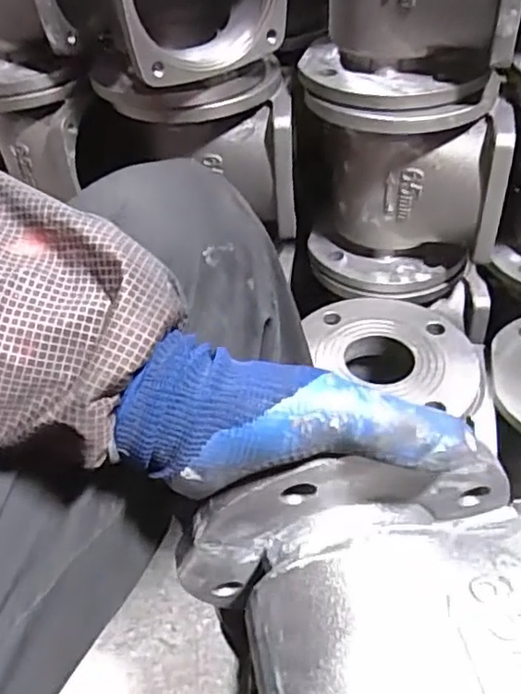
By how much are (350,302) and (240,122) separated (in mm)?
215

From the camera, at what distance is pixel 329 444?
0.892 feet

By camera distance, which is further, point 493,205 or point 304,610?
point 493,205

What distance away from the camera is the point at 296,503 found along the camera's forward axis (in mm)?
310

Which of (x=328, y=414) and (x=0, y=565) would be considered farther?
(x=0, y=565)

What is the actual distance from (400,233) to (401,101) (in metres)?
0.152

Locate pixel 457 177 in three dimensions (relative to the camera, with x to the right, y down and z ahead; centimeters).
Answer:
(17.8, -15.4, 57.1)

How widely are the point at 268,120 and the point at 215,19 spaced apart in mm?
125

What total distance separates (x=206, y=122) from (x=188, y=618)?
481 mm

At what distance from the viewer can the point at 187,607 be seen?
0.655 meters

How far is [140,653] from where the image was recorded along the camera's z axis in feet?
2.070

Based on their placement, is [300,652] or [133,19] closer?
[300,652]

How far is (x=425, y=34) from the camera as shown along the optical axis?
1.640ft

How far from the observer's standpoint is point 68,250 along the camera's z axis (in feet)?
0.903

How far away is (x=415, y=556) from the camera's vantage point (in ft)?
0.965

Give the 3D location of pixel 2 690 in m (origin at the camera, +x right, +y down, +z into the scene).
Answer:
(-0.122, 0.161, 0.314)

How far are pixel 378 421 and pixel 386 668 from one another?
0.316ft

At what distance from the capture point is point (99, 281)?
0.883 ft

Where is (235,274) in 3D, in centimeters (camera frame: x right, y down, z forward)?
(-1.3, -3.9, 33.7)

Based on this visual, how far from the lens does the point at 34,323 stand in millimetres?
264

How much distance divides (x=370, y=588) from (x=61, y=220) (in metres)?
0.208

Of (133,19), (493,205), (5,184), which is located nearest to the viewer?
(5,184)

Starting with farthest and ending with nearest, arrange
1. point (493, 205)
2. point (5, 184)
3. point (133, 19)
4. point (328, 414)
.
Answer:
1. point (493, 205)
2. point (133, 19)
3. point (5, 184)
4. point (328, 414)
